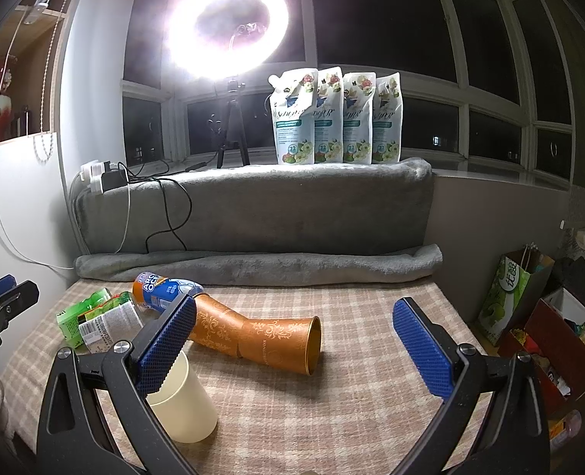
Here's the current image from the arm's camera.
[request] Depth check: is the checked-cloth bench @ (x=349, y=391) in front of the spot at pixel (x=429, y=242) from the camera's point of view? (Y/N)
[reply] Y
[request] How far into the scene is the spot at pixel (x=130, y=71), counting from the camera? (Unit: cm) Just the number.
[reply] 60
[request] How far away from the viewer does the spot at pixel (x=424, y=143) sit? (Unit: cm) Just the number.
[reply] 107
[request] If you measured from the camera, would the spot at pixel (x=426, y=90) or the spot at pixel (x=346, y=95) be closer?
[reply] spot at pixel (x=346, y=95)
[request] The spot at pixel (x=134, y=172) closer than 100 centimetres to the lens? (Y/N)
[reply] Y
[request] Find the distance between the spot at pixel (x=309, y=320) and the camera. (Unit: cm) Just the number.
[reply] 24
